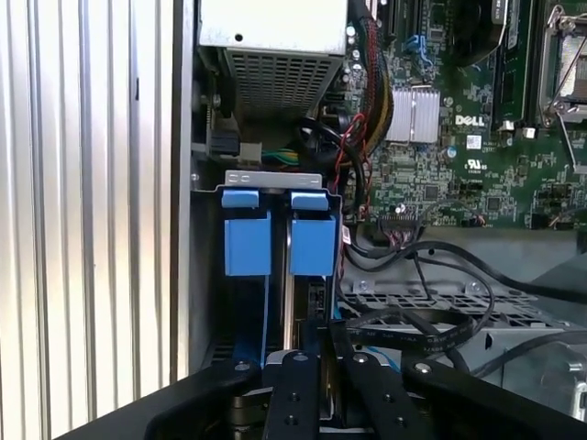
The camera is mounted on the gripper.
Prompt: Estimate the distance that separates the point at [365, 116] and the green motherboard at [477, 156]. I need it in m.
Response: Approx. 0.136 meters

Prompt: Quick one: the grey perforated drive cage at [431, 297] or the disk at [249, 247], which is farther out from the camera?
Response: The grey perforated drive cage

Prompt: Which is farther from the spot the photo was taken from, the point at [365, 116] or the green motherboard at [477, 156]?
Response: The green motherboard at [477, 156]

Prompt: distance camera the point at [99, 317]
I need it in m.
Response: Approx. 0.315 meters

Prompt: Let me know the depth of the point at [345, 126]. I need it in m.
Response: Approx. 0.280 meters

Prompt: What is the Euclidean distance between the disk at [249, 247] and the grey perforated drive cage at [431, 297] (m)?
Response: Approx. 0.211 meters

